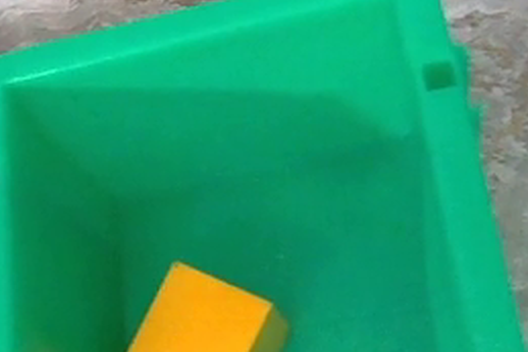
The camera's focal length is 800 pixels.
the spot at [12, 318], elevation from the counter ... 79 millimetres
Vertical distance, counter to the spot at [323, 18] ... 73 millimetres
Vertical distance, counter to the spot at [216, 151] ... 21 millimetres
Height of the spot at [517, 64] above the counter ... 0 millimetres
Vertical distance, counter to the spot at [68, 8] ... 0 millimetres
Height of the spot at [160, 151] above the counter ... 29 millimetres
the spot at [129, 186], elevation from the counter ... 17 millimetres
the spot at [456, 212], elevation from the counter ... 77 millimetres
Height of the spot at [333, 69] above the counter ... 52 millimetres
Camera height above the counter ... 242 millimetres
